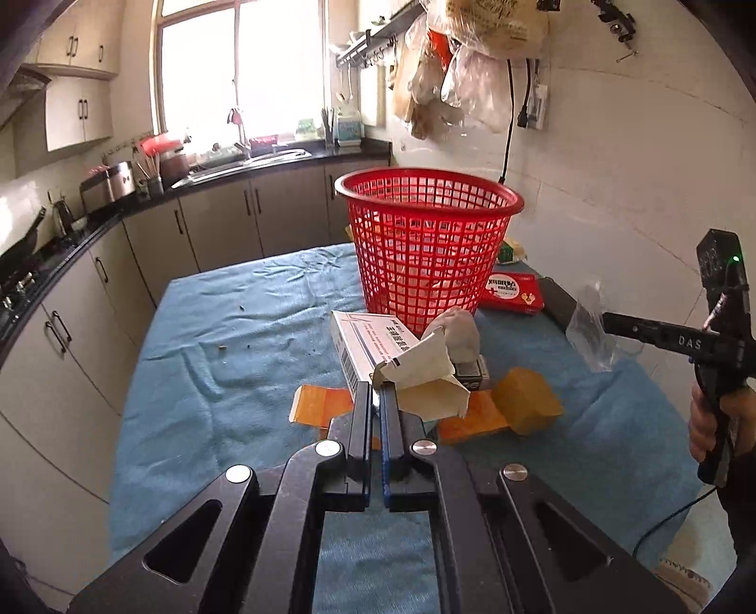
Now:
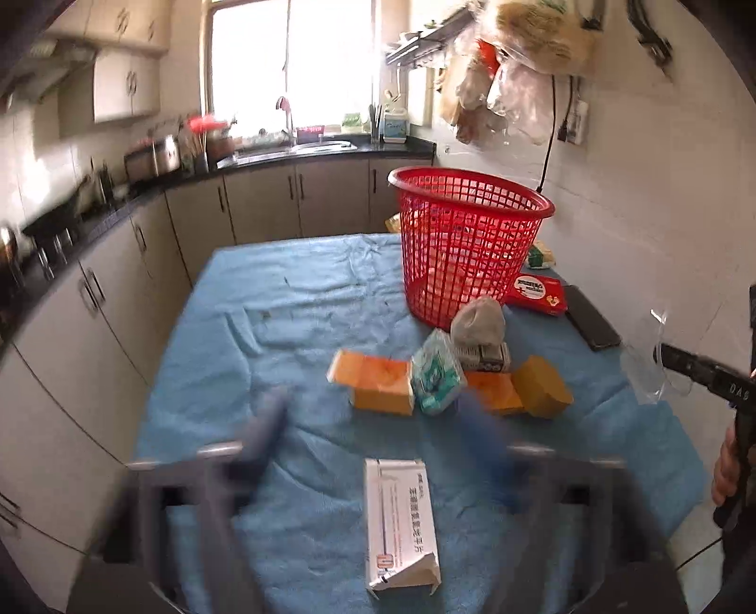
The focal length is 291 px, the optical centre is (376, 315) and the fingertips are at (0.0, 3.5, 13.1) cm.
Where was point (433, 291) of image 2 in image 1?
[397, 307]
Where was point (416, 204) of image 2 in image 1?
[367, 213]
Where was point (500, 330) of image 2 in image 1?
[475, 344]
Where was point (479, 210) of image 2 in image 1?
[438, 214]
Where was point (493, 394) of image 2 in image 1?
[474, 416]
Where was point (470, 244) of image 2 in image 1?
[433, 250]
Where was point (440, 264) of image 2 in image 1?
[401, 276]
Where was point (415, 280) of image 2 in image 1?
[375, 297]
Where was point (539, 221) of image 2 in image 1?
[508, 218]
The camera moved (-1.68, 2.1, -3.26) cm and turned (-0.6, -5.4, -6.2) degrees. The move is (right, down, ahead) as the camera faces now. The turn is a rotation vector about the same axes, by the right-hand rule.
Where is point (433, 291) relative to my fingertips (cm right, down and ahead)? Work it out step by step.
In image 1: (397, 307)
Lens distortion: small
With the camera's turn undone = (397, 307) rotated by (0.6, 5.4, 6.2) degrees = (426, 308)
Parallax in y = 308 - 291 = 17 px
Pixels from centre = 308 - 315 = -7 px
Depth = (focal length * move down - pixels from centre * move ahead) / parallax = (291 * 2.1 - (-7) * (-3.26)) / 17 = (611.1 - 22.82) / 17 = 588.28 / 17 = 34.6 cm
Right of the camera = (x - centre x) * depth / focal length = (433 - 376) * 34.6 / 291 = 6.8 cm
Down from the camera = (y - centre y) * depth / focal length = (291 - 315) * 34.6 / 291 = -2.9 cm
From the fingertips = (right, down, depth) - fingertips = (6.8, -2.9, 34.6) - (0.0, 3.5, 13.1) = (6.8, -6.4, 21.5) cm
Is that point where the fingertips would close? no
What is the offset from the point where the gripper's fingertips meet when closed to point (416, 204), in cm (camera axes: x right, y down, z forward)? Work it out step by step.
In image 1: (367, 213)
Lens distortion: too large to triangulate
Depth ~ 28.9 cm
Right of the camera ~ 4.2 cm
Down from the camera ~ -11.7 cm
From the fingertips = (right, down, depth) - fingertips = (4.2, -11.7, 28.9) - (0.0, 3.5, 13.1) = (4.2, -15.2, 15.8) cm
Is that point where the fingertips would close? no
